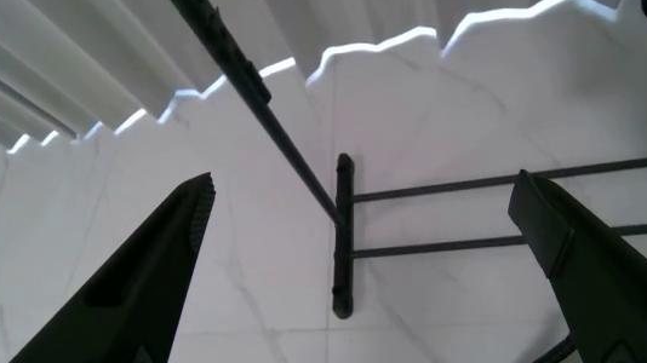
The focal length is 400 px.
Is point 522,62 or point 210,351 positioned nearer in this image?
point 210,351

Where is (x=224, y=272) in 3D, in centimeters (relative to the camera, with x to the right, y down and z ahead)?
(-24.5, 22.9, 98.4)

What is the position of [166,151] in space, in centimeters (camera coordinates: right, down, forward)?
(-49.9, -9.4, 127.4)

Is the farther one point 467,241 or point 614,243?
point 467,241

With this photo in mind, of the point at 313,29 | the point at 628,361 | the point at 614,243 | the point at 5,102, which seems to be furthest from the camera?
the point at 5,102

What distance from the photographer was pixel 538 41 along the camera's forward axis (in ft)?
3.350

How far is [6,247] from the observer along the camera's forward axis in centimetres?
128.5

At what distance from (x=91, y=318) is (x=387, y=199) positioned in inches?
33.14

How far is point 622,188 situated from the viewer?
2.552 ft

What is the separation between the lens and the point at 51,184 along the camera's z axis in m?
1.370

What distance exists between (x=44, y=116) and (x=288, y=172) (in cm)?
97.1

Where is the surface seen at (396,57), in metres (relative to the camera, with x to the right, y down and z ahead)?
(0.214, -0.361, 1.157)

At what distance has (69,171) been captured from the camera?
4.517 feet

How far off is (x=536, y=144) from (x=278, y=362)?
74.8cm

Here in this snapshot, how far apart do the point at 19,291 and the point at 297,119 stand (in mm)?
970

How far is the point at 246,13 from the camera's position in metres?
1.170

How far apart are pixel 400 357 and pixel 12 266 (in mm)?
1218

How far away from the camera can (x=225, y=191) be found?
1.110 m

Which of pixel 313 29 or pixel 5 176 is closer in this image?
pixel 313 29

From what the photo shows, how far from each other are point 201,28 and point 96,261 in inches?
37.29

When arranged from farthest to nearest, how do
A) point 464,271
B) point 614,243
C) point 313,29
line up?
point 313,29
point 464,271
point 614,243

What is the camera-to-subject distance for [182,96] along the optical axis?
1389mm

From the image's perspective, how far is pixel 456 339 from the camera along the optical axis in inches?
29.20
